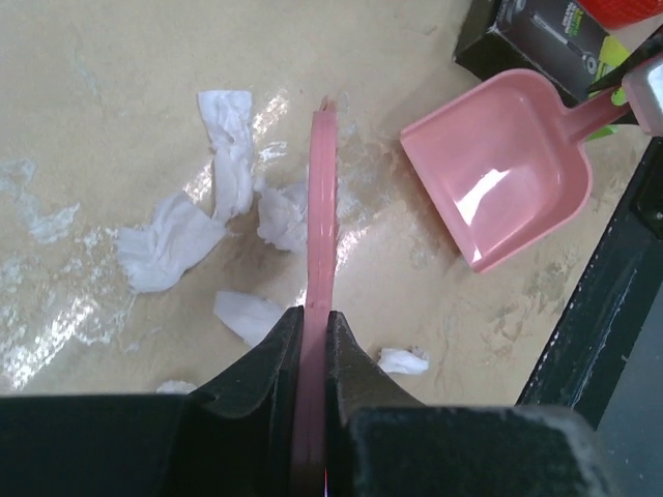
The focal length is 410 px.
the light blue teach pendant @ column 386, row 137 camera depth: No light blue teach pendant visible
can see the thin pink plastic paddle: Yes
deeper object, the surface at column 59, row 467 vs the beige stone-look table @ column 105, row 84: The beige stone-look table @ column 105, row 84
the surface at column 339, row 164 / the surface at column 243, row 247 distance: 11 cm
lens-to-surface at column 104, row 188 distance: 27 cm
